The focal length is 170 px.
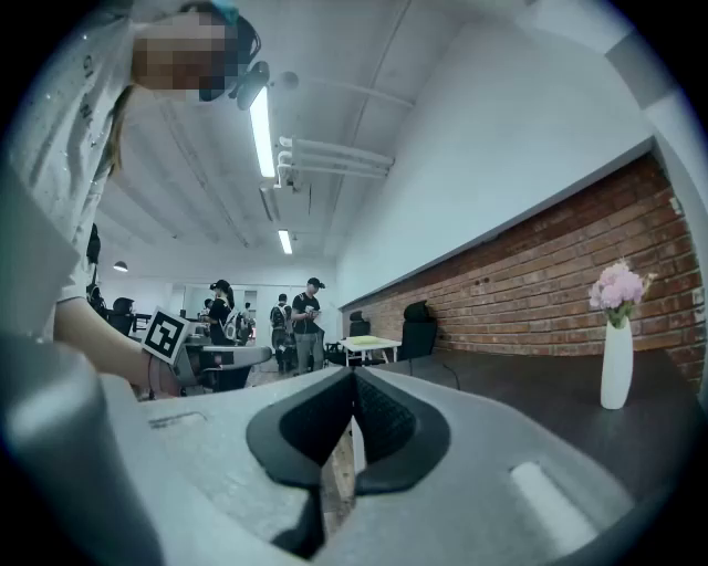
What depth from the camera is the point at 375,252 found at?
7.674ft

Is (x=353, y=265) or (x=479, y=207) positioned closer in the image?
(x=479, y=207)

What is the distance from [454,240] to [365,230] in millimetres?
1922

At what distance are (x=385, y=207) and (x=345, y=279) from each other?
7.722 feet

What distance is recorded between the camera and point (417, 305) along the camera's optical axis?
4.617 ft

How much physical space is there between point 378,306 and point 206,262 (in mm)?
5667

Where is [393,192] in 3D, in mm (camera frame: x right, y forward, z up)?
(447, 1810, 1058)

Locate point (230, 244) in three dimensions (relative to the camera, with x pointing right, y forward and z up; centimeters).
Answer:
(-409.5, 468.4, 123.6)

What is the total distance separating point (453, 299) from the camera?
1.168 metres

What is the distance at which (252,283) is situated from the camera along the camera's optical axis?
15.430 feet

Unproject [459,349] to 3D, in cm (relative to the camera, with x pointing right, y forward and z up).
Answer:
(75.7, 105.2, -49.1)

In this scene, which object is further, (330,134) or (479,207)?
(330,134)

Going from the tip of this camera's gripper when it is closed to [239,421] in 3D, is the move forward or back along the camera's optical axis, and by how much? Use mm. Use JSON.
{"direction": "back", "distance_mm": 65}

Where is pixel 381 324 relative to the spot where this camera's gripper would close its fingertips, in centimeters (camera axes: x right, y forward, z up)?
(39.2, 233.5, -57.8)

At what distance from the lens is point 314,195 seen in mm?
2878

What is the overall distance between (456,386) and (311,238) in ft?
14.655

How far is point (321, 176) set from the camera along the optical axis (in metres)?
2.468

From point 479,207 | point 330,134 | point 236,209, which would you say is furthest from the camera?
point 236,209

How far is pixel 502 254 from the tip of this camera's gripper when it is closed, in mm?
1116

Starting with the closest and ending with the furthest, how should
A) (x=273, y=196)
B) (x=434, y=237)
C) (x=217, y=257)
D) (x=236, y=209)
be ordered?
1. (x=434, y=237)
2. (x=273, y=196)
3. (x=236, y=209)
4. (x=217, y=257)

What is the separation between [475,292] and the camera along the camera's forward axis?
3.192ft

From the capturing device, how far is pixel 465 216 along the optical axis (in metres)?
0.896

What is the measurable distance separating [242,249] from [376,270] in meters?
4.751

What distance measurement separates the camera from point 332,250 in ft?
16.384

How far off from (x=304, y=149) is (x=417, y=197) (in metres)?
1.482

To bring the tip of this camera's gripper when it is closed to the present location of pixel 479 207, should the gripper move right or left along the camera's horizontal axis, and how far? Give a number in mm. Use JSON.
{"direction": "right", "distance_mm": 726}

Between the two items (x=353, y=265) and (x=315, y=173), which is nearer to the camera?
(x=315, y=173)
